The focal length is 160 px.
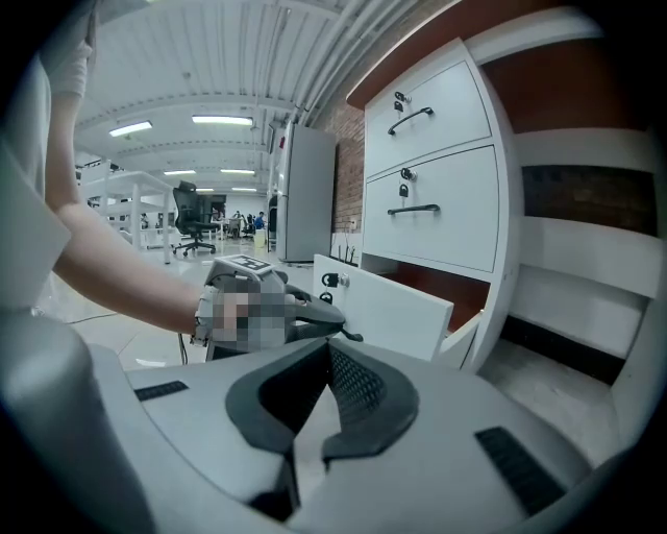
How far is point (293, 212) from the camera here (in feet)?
4.956

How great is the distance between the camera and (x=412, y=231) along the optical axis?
0.273 meters

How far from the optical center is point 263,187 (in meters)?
4.460

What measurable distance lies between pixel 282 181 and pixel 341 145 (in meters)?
0.813

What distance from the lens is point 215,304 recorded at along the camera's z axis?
129 mm

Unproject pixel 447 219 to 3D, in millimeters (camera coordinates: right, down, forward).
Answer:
(180, -67, 208)

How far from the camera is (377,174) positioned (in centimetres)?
34.4

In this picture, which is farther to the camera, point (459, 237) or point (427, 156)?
point (427, 156)

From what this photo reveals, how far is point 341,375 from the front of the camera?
0.285ft

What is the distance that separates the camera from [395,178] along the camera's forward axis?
29.7 centimetres

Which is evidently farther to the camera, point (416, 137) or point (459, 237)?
point (416, 137)

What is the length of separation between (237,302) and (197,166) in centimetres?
618.9

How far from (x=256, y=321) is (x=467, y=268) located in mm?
274

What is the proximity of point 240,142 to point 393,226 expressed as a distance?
5161 millimetres

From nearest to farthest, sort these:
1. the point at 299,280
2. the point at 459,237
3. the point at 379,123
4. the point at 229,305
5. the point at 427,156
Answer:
the point at 229,305 < the point at 459,237 < the point at 427,156 < the point at 379,123 < the point at 299,280

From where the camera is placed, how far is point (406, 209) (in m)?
0.260

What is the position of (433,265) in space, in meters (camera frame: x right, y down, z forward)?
(0.169, 0.004, 0.237)
